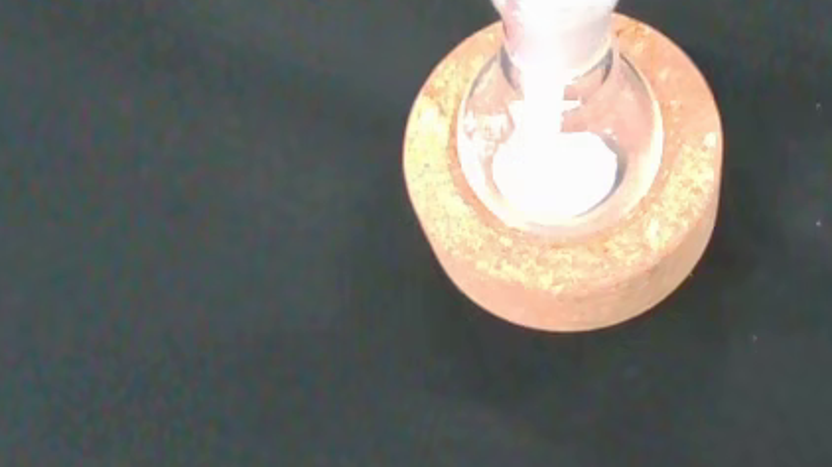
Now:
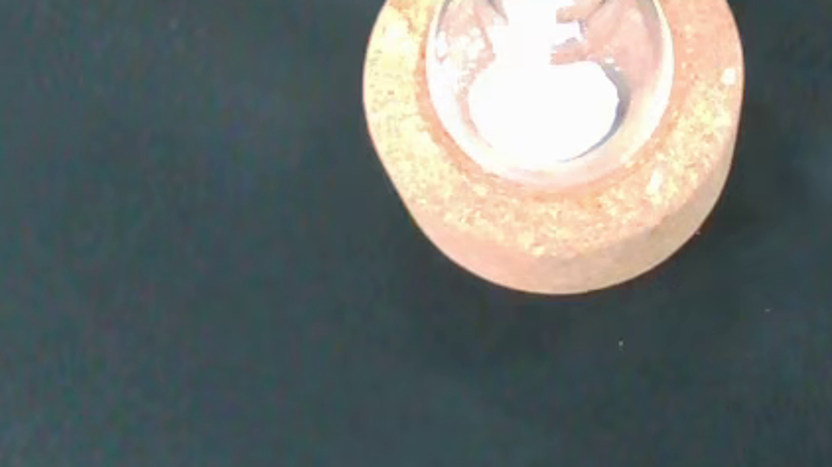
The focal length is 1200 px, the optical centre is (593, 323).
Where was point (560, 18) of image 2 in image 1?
[567, 96]
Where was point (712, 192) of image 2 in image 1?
[702, 238]
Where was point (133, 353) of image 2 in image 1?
[205, 401]
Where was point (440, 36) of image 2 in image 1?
[468, 115]
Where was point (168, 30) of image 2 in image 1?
[227, 127]
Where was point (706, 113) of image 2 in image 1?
[693, 170]
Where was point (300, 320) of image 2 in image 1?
[350, 365]
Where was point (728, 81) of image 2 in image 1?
[710, 144]
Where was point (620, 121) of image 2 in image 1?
[620, 180]
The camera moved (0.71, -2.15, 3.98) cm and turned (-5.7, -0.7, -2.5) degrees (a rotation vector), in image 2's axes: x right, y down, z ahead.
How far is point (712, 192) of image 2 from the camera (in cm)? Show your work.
In image 1: (702, 238)
Lens distortion: small
With the camera's turn undone = (702, 238) rotated by (5.7, 0.7, 2.5) degrees = (724, 122)
Parallax in y = 122 - 192 = -70 px
Pixels from centre = 122 - 323 = -201 px
Depth = (focal length * move down - pixels from centre * move ahead) / parallax = (1200 * (-2.15) - (-201) * 3.98) / (-70) = (-2580 - (-799.98)) / (-70) = -1780.02 / (-70) = 25.4 cm
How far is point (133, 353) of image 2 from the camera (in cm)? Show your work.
In image 1: (205, 401)
Lens distortion: small
With the camera's turn undone = (205, 401) rotated by (5.7, 0.7, 2.5) degrees = (221, 265)
Parallax in x = 221 - 133 = 88 px
Pixels from centre = 221 - 593 = -372 px
Depth = (focal length * move right - pixels from centre * move ahead) / parallax = (1200 * 0.71 - (-372) * 3.98) / 88 = (852 - (-1480.56)) / 88 = 2332.56 / 88 = 26.5 cm
